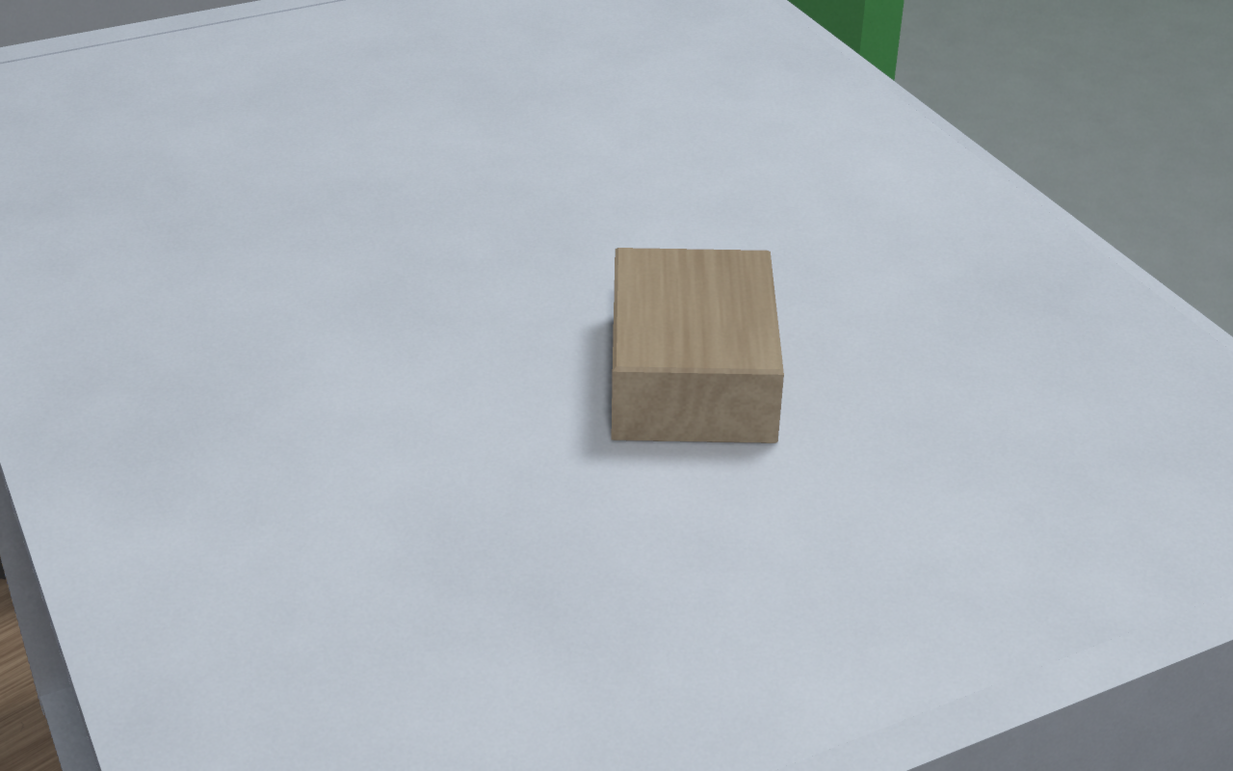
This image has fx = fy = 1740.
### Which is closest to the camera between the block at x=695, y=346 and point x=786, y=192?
block at x=695, y=346

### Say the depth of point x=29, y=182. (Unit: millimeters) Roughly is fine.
431

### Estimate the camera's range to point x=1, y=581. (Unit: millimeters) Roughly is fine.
673

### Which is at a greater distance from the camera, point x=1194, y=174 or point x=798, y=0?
point x=1194, y=174

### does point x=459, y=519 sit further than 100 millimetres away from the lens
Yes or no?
yes

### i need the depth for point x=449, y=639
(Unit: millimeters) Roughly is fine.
307

